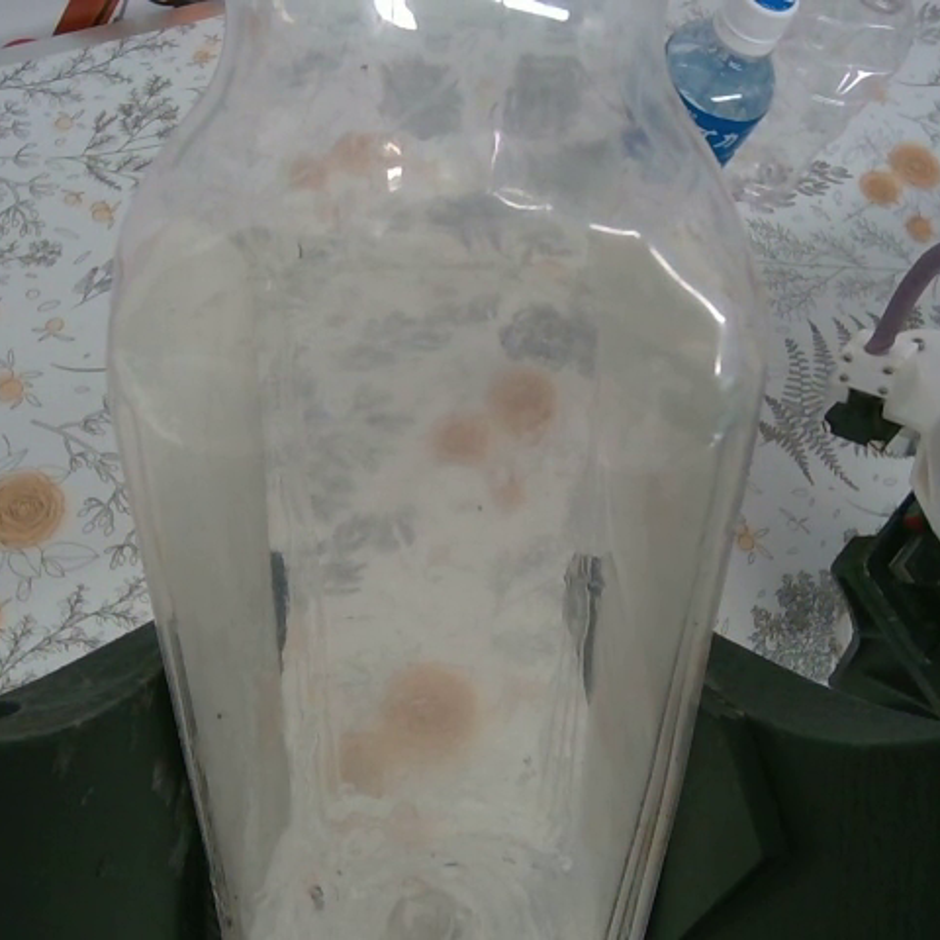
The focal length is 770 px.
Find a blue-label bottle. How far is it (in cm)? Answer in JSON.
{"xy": [719, 89], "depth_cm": 36.7}
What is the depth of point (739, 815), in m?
0.06
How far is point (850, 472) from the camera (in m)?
0.44
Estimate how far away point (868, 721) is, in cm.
7.0
